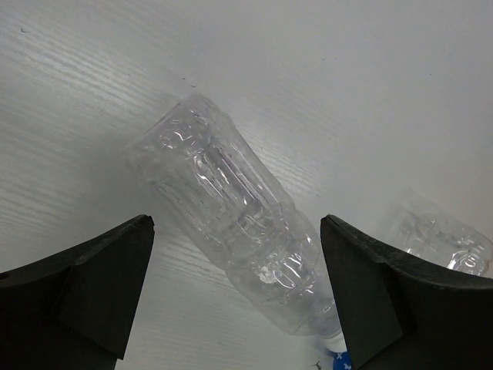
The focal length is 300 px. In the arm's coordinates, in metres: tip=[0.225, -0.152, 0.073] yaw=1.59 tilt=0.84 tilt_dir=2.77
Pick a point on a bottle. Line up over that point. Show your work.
Bottle: pixel (223, 196)
Spot straight below the gripper: (205, 203)
Offset right in the image ≈ 0.014 m
Offset up in the image ≈ 0.004 m
Image right, in the arm's axes = (cos(yaw), sin(yaw)) = (cos(1.59), sin(1.59)) = (-0.019, 1.000)
Image up, in the arm's axes = (-sin(yaw), cos(yaw)) = (-1.000, -0.019)
Move = offset right × image right + offset up × image up = 0.014 × (-0.019, 1.000) + 0.004 × (-1.000, -0.019) = (-0.004, 0.014) m
Goal = tip + move = (0.225, -0.152) + (-0.004, 0.014) = (0.221, -0.138) m
Length of the move = √((-0.004)² + 0.014²) = 0.015 m
Lined up already (within 0.02 m)? 0.015 < 0.02, so yes
